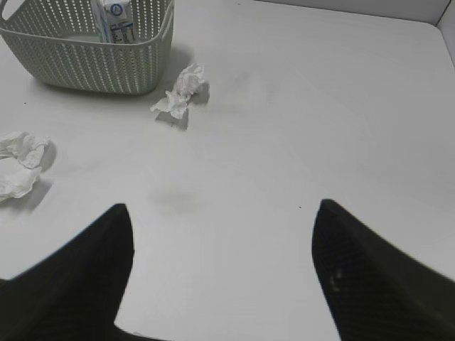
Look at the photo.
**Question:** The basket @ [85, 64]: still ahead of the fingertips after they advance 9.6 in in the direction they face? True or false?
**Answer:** True

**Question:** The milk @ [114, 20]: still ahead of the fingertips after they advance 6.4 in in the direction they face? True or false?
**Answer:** True

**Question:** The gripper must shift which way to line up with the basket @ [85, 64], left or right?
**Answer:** left

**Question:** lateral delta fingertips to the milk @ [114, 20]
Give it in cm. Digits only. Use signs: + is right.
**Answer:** -13.3

